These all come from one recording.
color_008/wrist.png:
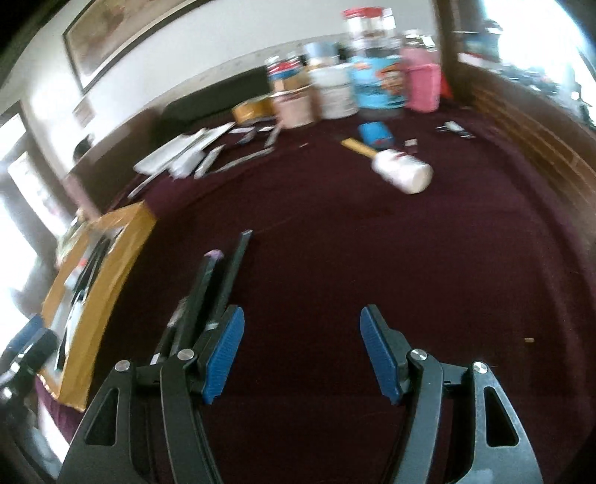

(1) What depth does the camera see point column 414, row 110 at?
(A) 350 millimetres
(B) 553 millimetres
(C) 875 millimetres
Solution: (A)
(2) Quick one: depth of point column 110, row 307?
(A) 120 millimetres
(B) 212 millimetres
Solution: (B)
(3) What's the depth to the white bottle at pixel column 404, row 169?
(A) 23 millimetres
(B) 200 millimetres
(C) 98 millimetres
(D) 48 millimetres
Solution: (B)
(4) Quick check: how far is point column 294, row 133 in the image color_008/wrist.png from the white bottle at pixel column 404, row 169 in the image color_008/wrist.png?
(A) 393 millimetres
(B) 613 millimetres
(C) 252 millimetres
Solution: (C)
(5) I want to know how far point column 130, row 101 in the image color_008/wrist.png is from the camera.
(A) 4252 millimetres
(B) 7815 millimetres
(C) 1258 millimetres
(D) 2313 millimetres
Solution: (C)
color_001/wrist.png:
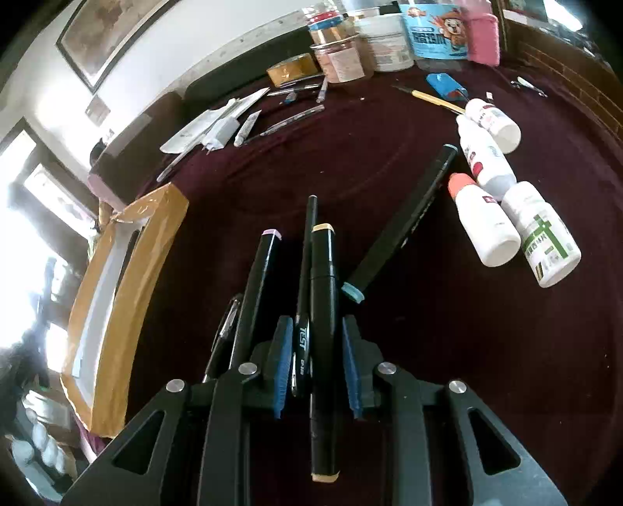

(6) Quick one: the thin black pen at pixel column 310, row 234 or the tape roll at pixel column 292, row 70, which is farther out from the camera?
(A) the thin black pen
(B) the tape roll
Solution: (B)
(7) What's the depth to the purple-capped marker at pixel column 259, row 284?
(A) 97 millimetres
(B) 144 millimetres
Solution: (B)
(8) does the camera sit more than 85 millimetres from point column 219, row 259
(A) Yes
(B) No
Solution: (A)
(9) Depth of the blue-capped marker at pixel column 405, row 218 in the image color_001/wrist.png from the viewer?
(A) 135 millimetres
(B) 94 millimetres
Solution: (A)
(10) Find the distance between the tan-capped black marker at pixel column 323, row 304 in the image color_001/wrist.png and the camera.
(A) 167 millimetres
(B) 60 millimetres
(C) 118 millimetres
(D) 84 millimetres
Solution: (C)
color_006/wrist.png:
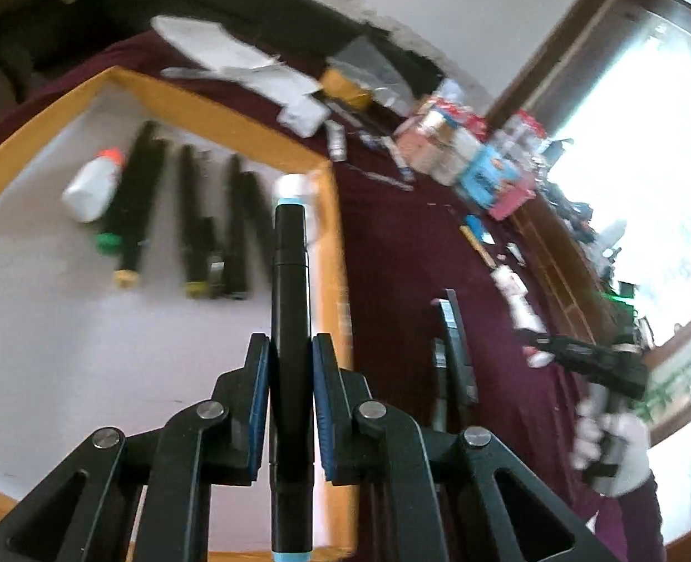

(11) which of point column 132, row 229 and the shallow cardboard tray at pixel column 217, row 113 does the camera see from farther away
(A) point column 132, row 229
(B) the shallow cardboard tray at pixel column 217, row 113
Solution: (B)
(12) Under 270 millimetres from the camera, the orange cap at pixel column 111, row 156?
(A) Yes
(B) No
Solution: (A)
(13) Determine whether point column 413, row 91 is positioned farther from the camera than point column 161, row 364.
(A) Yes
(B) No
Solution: (A)
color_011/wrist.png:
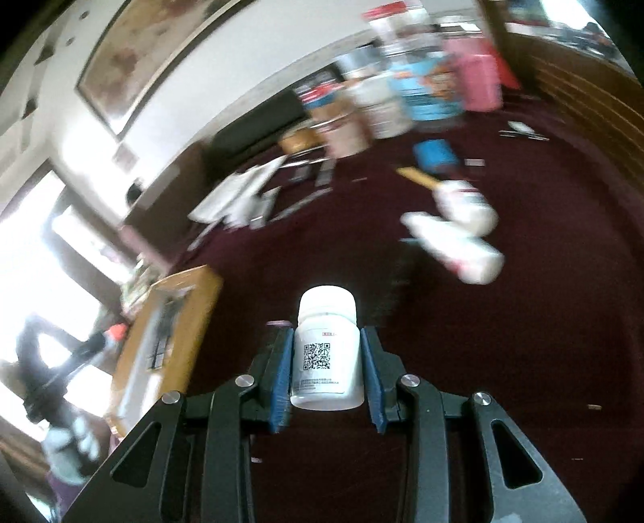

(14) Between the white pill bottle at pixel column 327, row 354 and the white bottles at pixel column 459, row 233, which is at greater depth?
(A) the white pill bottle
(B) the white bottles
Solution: (B)
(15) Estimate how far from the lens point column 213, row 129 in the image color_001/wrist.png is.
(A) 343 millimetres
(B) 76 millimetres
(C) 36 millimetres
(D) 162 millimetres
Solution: (A)
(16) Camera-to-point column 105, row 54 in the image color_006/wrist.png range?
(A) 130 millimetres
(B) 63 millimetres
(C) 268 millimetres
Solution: (C)
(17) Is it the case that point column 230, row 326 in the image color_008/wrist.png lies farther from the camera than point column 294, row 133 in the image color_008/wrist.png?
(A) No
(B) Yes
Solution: (A)
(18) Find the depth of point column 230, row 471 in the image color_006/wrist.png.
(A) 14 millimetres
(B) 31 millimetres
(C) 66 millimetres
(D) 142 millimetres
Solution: (C)
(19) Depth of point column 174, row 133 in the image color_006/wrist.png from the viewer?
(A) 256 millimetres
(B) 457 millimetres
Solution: (A)
